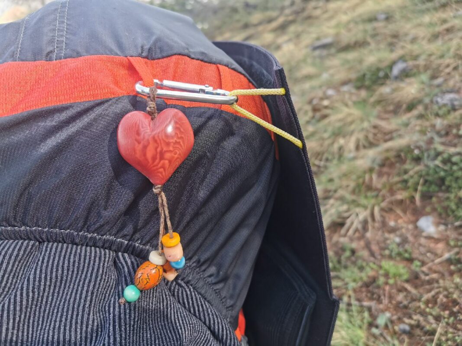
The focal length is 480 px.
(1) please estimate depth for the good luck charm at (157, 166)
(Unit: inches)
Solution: 10.5 in
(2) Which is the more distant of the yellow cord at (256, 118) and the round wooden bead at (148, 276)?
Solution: the yellow cord
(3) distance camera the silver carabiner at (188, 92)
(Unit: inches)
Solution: 11.5 in
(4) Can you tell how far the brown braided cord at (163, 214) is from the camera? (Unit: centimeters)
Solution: 27.3 cm
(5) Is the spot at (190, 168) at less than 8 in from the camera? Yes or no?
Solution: no
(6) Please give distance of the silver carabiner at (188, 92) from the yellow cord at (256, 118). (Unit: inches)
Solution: 2.0 in
